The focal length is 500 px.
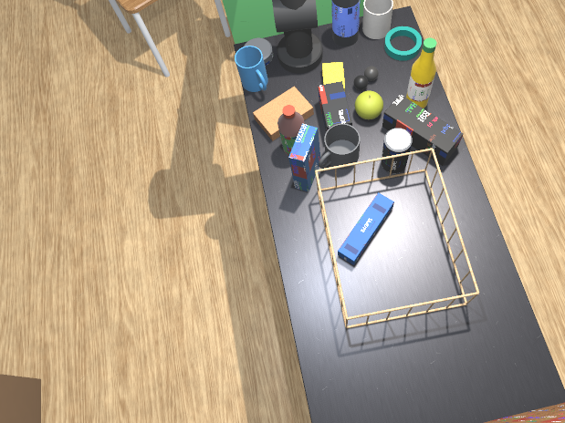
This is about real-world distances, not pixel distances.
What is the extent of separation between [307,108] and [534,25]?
5.762ft

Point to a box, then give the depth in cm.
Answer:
[274,110], 134.4 cm

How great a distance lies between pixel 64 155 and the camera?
2.442 meters

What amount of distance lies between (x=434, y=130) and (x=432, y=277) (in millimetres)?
365

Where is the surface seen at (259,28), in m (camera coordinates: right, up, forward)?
(-0.080, 0.650, 1.775)

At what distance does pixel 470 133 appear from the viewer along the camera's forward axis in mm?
2246

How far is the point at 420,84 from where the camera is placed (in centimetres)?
123.2

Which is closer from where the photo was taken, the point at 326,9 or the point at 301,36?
the point at 301,36

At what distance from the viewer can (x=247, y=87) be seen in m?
1.400

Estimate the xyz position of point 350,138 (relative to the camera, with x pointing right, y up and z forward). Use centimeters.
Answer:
(17.7, 19.2, 130.0)

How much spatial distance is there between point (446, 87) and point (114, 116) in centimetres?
162.1

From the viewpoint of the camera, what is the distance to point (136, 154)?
2400 millimetres

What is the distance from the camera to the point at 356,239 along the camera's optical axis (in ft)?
3.868

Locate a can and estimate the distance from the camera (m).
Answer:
(396, 147), 1.163 m

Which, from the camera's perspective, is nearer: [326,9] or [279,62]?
[279,62]

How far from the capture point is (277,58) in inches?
57.10

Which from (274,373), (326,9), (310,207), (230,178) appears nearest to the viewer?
(310,207)

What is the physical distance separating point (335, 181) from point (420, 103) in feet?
1.061

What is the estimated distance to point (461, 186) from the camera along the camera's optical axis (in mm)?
1238
